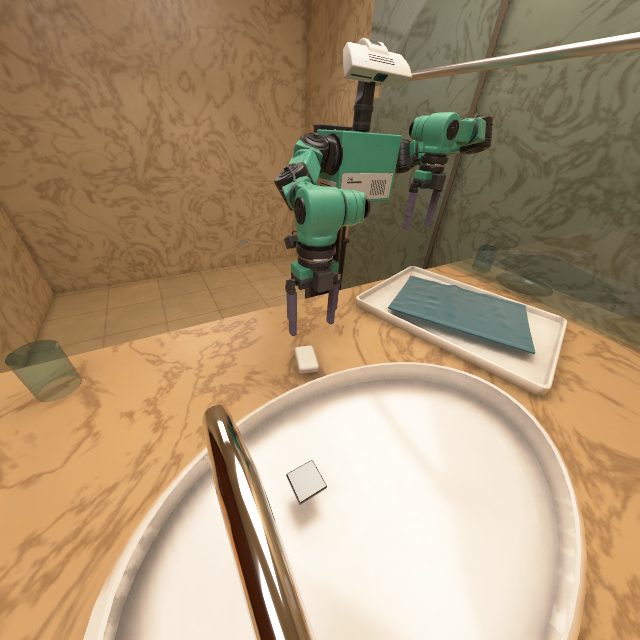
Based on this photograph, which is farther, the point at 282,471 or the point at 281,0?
the point at 281,0

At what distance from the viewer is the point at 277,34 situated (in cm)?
217.7

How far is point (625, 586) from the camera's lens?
320 mm

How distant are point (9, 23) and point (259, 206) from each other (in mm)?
1810

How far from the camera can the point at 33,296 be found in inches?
77.59

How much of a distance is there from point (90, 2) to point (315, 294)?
2.356 meters

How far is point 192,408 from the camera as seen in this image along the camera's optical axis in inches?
19.22

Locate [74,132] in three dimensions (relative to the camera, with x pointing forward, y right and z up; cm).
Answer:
(189.4, -176.1, 134.5)

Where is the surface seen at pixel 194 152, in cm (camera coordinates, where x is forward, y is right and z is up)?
(230.1, -109.4, 146.0)

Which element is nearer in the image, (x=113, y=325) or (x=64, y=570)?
(x=64, y=570)

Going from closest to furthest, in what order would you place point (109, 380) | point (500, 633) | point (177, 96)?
point (500, 633)
point (109, 380)
point (177, 96)

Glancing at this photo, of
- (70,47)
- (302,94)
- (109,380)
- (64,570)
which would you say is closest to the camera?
(64,570)

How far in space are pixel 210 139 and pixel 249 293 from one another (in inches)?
54.06

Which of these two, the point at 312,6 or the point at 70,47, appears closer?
the point at 70,47

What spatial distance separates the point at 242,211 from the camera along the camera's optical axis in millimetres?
2757

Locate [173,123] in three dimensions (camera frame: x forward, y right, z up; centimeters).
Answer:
(213.6, -118.5, 159.0)

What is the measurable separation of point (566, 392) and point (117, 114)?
9.770ft

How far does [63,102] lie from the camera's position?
180.0 centimetres

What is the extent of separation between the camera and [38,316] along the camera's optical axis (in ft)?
6.427

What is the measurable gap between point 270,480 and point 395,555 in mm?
181

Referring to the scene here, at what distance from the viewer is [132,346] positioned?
61.4cm

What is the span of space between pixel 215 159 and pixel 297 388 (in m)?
2.673

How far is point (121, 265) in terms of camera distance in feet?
8.069
